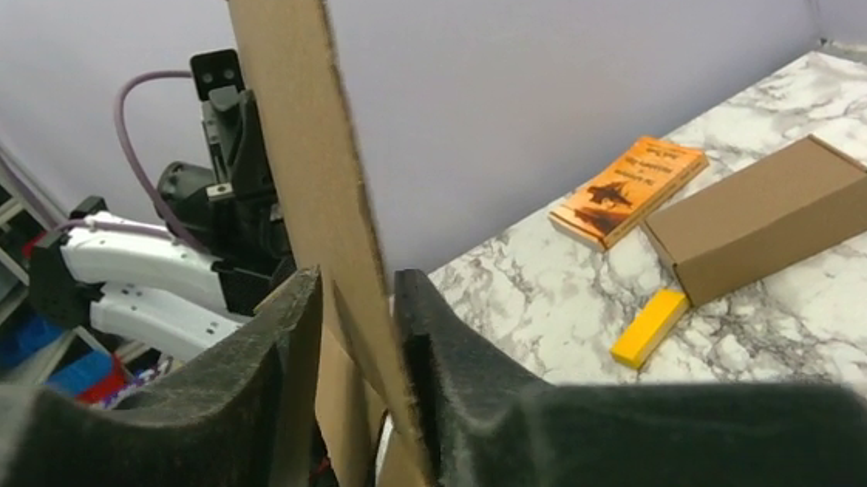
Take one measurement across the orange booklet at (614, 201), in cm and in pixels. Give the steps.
Physical size ≈ 17.7 cm
Edge pixels: (572, 236), (681, 147)
Apparent size = sqrt((681 - 572)^2 + (236 - 147)^2) = 141 px
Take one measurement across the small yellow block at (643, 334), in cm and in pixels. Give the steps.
Physical size ≈ 9.1 cm
Edge pixels: (621, 362), (679, 291)
Apparent size = sqrt((679 - 621)^2 + (362 - 291)^2) = 92 px
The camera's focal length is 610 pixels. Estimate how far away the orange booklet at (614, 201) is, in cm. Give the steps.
Depth = focal length * physical size / apparent size = 610 * 17.7 / 141 = 76.6 cm
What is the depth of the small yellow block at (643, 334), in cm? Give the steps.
Depth = focal length * physical size / apparent size = 610 * 9.1 / 92 = 60.3 cm
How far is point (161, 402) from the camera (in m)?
0.068
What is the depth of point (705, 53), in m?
0.838
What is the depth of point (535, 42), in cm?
82.6
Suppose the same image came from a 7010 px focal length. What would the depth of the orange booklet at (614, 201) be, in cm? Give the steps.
Depth = focal length * physical size / apparent size = 7010 * 17.7 / 141 = 880.0 cm
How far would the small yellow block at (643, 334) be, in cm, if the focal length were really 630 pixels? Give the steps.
Depth = focal length * physical size / apparent size = 630 * 9.1 / 92 = 62.3 cm
